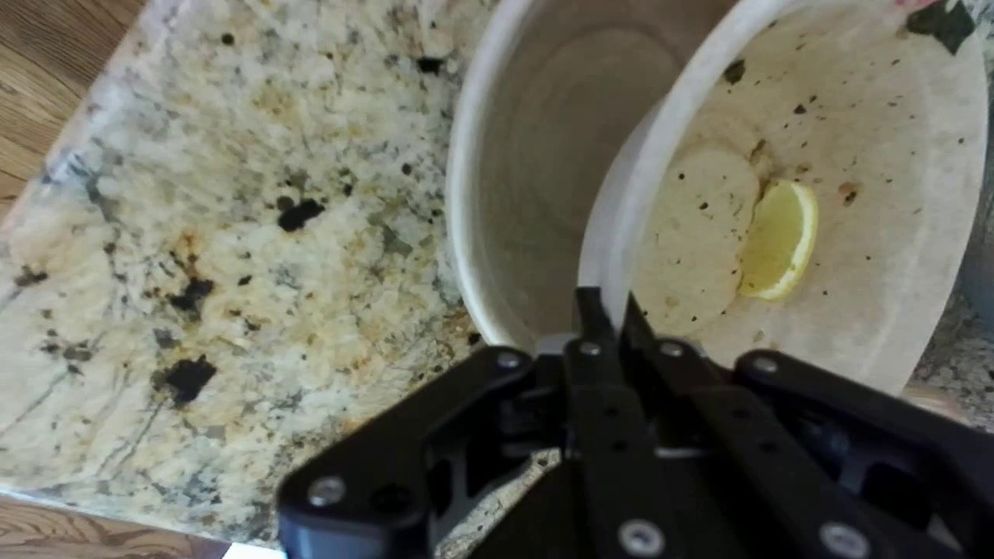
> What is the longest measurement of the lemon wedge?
5.3 cm or so.
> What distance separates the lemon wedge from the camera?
24.8 cm or so.
